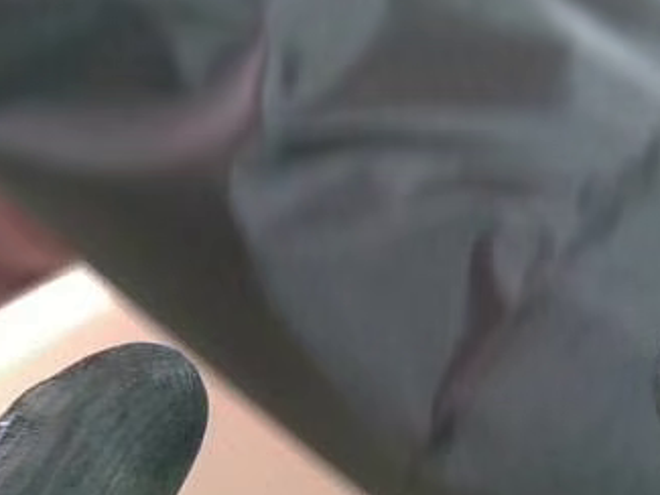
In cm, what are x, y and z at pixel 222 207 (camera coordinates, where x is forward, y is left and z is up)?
(21.1, 2.7, 1.0)

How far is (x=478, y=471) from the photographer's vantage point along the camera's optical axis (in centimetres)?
18.1

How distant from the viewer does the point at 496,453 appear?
17.8 cm

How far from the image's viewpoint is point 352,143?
20.6 cm

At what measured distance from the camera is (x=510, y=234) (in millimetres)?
187

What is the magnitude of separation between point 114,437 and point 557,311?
122mm

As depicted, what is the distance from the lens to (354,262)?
0.197 m

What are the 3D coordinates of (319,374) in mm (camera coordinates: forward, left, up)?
(203, 3, -31)

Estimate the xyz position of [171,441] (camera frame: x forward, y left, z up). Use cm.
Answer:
(8.8, 1.7, -2.1)

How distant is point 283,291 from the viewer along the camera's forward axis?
8.04 inches

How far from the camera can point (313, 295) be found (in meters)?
0.200

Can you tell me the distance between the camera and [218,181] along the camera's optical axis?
213 millimetres

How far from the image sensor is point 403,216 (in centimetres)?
19.6
